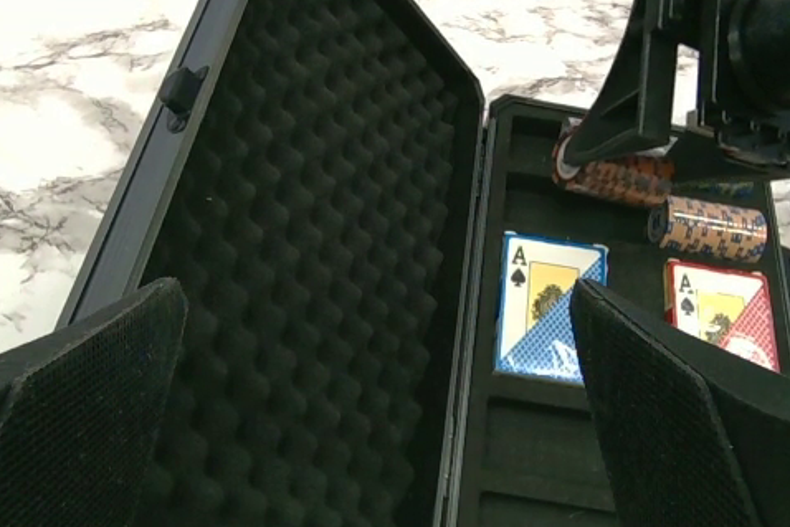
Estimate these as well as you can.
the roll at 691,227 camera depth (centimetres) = 42
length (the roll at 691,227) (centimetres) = 8
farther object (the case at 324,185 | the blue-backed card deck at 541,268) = blue-backed card deck
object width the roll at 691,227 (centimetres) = 4
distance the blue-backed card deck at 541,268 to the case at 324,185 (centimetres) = 15
